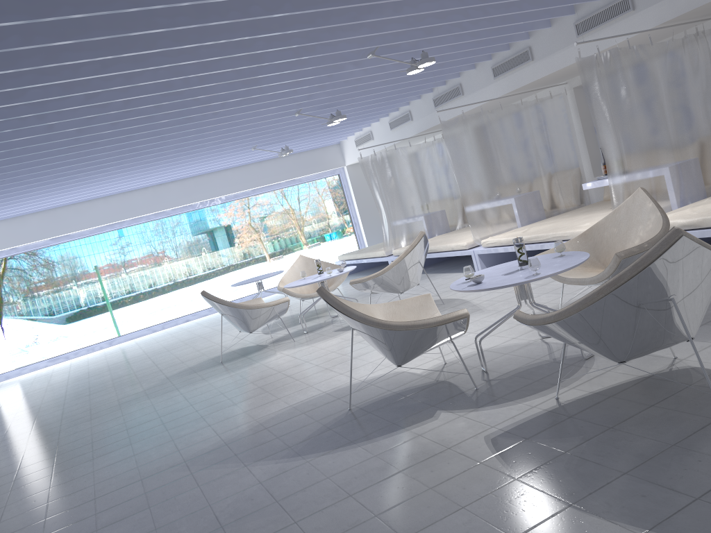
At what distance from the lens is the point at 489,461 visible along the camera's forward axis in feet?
8.29

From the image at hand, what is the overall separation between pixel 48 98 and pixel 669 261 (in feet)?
13.3

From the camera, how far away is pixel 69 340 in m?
11.7

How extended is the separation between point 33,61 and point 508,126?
5.45m

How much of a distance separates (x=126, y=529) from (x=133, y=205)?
8.44 m

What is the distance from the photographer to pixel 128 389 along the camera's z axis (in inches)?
244

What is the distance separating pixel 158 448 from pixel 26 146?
320cm

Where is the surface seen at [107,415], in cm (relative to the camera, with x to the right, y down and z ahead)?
(-214, 128, 531)

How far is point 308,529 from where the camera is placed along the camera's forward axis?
2380 mm

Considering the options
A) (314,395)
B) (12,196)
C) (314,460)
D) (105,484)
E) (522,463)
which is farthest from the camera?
(12,196)

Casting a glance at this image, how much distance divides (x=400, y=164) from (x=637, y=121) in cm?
446

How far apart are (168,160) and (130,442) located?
17.4 ft

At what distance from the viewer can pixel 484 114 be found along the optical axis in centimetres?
741

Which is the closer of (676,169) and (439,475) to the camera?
(439,475)

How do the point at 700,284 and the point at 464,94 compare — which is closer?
the point at 700,284

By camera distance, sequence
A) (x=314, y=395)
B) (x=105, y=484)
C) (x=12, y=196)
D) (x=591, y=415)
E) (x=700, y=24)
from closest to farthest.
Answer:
(x=591, y=415)
(x=105, y=484)
(x=314, y=395)
(x=700, y=24)
(x=12, y=196)

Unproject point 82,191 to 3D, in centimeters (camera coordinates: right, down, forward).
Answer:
(-407, -113, 920)

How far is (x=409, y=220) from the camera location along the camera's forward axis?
9460 millimetres

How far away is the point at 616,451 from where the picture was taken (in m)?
2.32

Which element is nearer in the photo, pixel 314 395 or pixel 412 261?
pixel 314 395

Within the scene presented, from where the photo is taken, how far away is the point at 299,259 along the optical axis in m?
7.98

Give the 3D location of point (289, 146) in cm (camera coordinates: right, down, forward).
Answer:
(-113, -206, 1052)

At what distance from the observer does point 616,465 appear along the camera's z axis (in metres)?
2.22
